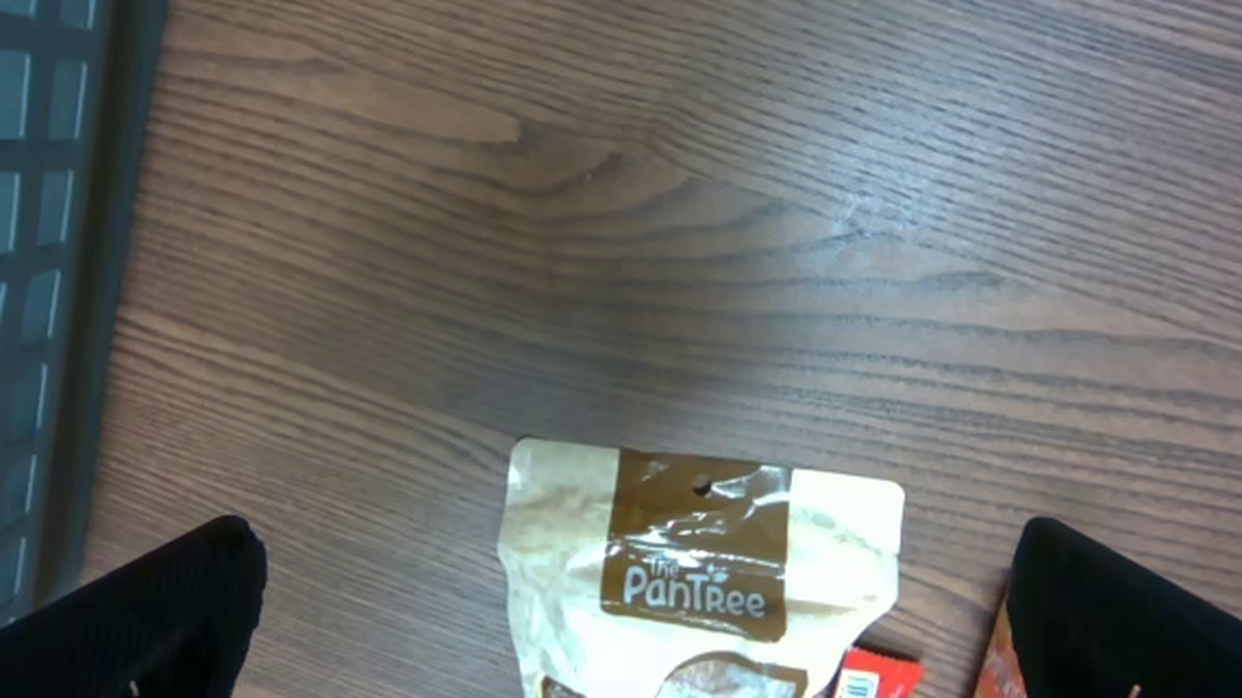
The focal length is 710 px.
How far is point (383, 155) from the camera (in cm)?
27.5
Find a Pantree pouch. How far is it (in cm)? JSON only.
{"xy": [701, 568], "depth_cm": 27.1}
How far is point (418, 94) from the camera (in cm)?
26.9
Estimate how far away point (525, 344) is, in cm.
28.3
